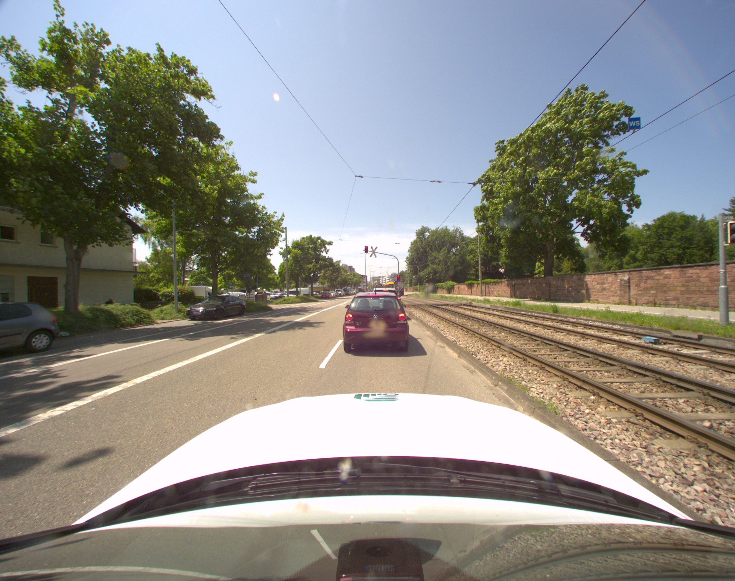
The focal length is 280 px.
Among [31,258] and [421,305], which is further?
[421,305]

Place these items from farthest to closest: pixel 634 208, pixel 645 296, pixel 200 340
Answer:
pixel 634 208
pixel 645 296
pixel 200 340

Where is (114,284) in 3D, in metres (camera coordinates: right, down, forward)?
(-18.92, -0.34, 20.19)

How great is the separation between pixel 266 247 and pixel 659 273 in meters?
25.9

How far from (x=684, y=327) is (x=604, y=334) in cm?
185

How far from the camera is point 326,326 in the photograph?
11530mm

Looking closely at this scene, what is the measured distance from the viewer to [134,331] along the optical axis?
40.2 feet

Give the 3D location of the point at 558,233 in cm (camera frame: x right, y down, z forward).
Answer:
(1440, -423, 2131)

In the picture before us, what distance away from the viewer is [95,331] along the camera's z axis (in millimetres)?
11569

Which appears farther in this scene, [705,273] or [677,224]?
[677,224]

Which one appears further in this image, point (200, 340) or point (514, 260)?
point (514, 260)

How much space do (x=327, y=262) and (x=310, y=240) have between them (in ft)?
16.7

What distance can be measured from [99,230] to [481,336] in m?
15.6

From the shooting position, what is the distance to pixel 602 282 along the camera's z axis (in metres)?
17.9

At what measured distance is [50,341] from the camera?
8.27m

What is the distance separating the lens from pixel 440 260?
2653 inches

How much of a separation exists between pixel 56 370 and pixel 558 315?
1718 cm

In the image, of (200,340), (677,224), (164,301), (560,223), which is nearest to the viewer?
(200,340)

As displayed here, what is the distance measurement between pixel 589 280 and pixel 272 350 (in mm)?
21302

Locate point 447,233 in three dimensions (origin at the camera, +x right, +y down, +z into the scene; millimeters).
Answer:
(19852, -14561, 72540)

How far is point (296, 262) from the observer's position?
4340 centimetres

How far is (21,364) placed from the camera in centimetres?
655

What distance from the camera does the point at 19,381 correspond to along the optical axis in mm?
5020
